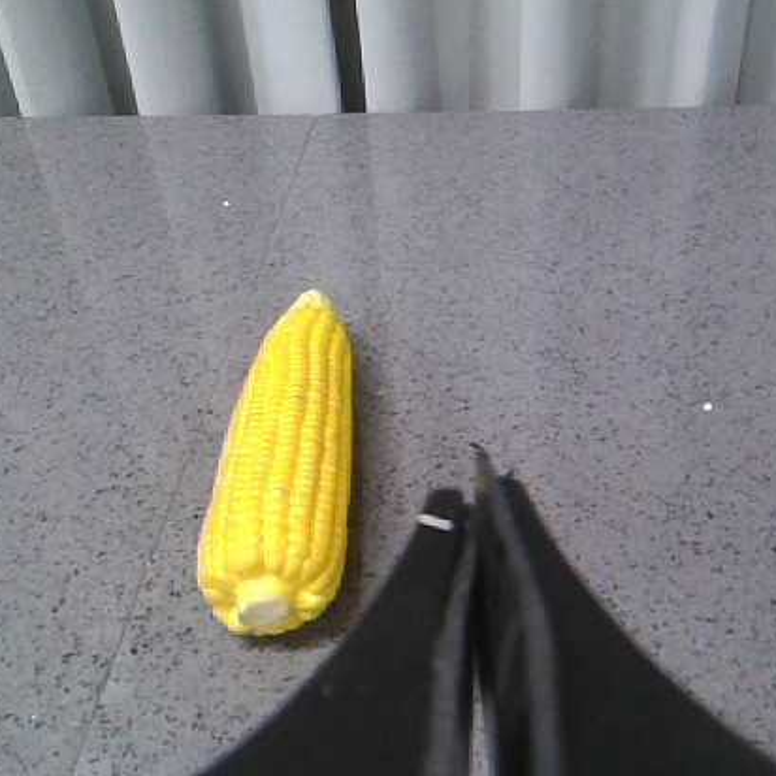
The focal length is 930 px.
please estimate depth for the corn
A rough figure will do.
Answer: approximately 30 cm
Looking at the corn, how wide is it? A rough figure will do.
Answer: approximately 5 cm
